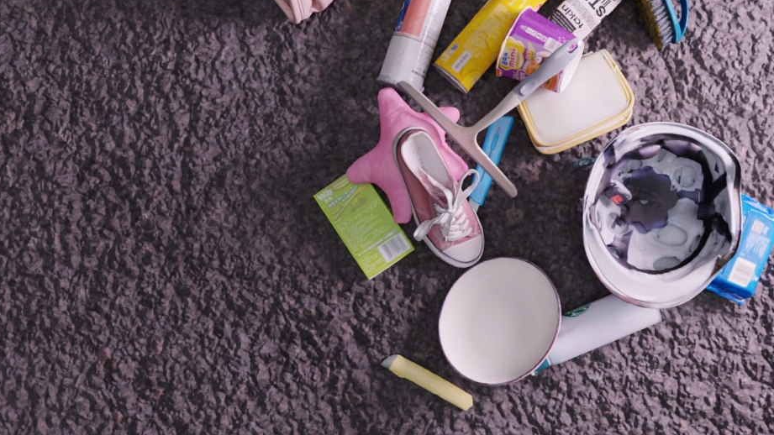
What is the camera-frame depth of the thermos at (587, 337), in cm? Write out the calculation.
Opposite edges: (530, 374), (661, 319)
Physical size across the view ≈ 21.1 cm
Size in the image = √((661 − 530)² + (374 − 319)²) = 142 px
Focal length ≈ 770 px
Depth = focal length × physical size / size in the image = 770 × 21.1 / 142 = 114.4 cm
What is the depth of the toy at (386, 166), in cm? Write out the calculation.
Opposite edges: (447, 106), (399, 224)
Physical size across the view ≈ 19.2 cm
Size in the image = √((447 − 399)² + (224 − 106)²) = 127 px
Depth = focal length × physical size / size in the image = 770 × 19.2 / 127 = 116.4 cm
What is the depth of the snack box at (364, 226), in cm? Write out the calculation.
Opposite edges: (335, 179), (393, 264)
Physical size across the view ≈ 15.7 cm
Size in the image = √((393 − 335)² + (264 − 179)²) = 103 px
Depth = focal length × physical size / size in the image = 770 × 15.7 / 103 = 117.4 cm
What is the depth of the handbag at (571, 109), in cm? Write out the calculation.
Opposite edges: (526, 129), (626, 79)
Physical size across the view ≈ 17.2 cm
Size in the image = √((626 − 526)² + (129 − 79)²) = 112 px
Depth = focal length × physical size / size in the image = 770 × 17.2 / 112 = 118.2 cm
